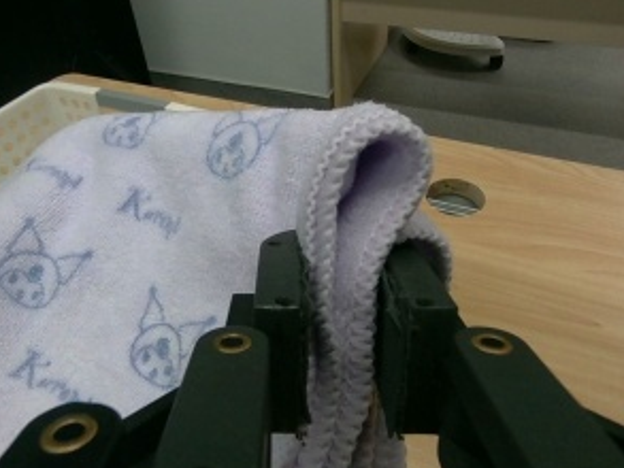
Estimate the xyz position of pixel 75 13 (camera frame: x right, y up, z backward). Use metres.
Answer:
(-0.673, 0.627, -1.289)

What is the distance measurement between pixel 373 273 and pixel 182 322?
6.0cm

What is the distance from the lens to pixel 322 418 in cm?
8.6

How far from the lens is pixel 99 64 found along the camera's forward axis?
4.634ft

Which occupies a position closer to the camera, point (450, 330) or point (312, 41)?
point (450, 330)

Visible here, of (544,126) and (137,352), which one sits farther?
(544,126)

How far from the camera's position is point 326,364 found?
8.6 centimetres

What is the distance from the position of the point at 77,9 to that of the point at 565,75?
1628 mm

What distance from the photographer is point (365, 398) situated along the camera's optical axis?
85 millimetres

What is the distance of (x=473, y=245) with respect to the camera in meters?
0.363

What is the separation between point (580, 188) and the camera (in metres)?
0.405

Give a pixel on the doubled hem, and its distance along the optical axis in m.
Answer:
(365, 186), 0.091 m

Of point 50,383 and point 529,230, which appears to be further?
point 529,230

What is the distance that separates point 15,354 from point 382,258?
99 millimetres

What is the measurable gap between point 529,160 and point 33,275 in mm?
423

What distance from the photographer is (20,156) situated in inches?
16.23

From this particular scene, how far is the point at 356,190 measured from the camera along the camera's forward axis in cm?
9.2

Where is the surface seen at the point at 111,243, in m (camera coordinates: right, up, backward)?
(-0.061, -0.003, -0.137)
